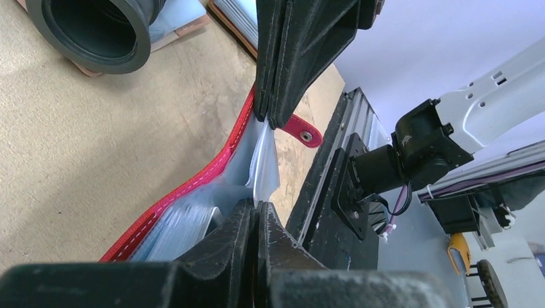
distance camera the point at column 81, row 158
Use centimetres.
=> Approximately 16.2 cm.
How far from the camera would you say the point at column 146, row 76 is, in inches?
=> 8.7 in from the camera.
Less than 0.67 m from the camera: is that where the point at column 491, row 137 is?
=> yes
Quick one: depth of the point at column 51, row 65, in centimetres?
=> 16.9 cm from the camera.
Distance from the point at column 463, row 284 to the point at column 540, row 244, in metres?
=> That's roughly 2.241 m.
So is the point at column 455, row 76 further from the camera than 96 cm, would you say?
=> no
